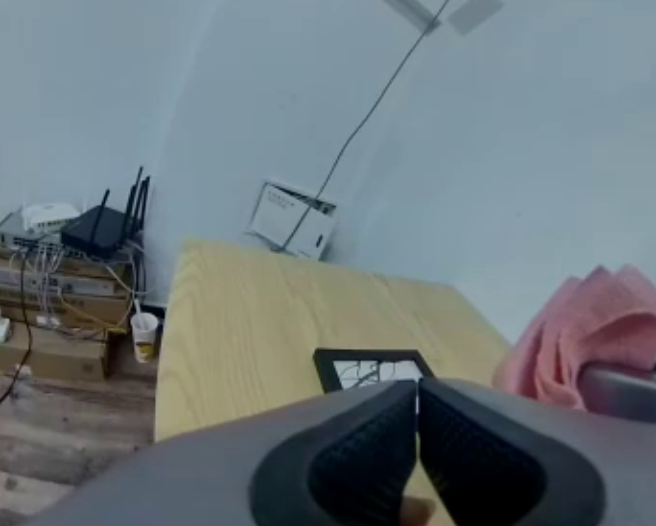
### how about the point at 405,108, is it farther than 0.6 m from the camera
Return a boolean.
true

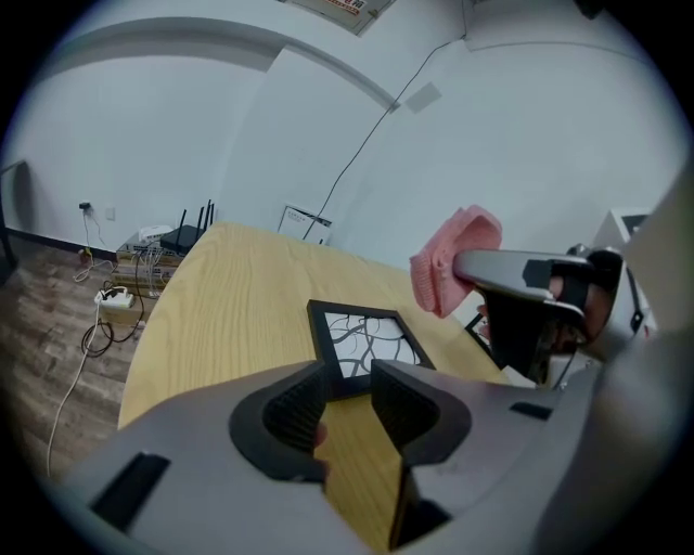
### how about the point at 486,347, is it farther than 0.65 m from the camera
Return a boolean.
false

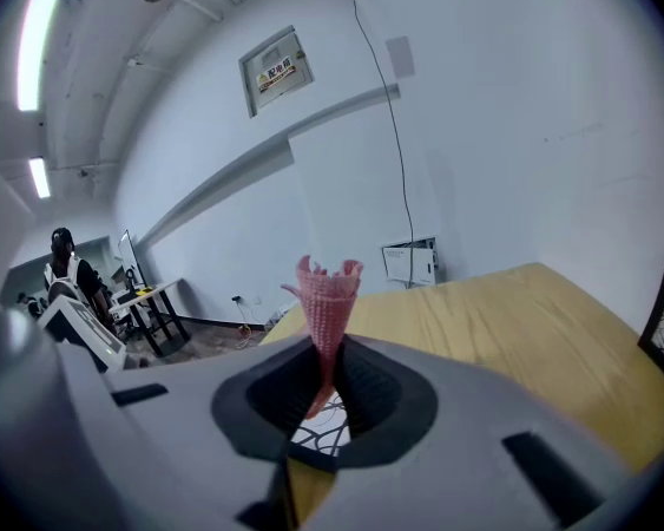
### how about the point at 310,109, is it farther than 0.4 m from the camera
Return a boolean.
true

